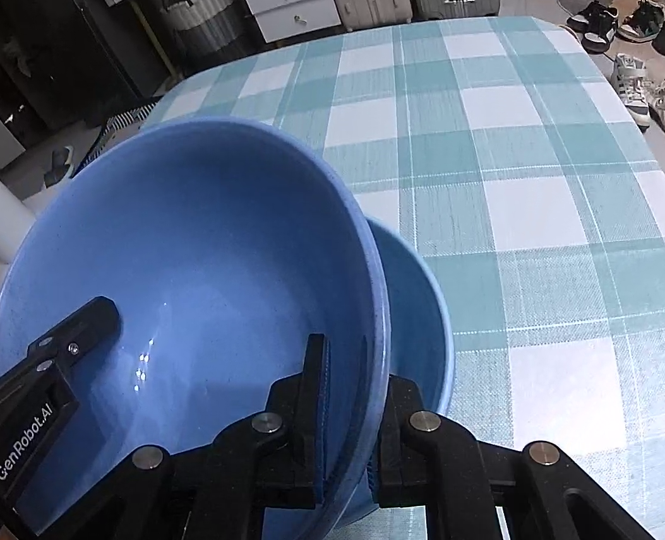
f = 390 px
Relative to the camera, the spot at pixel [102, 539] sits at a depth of 0.05 m.
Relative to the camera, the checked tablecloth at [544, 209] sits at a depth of 0.28 m.
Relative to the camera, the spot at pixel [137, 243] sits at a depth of 0.17 m.
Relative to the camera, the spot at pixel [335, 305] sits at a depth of 0.14 m.
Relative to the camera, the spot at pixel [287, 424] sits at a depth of 0.08 m.
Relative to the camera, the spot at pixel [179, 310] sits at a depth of 0.18 m.
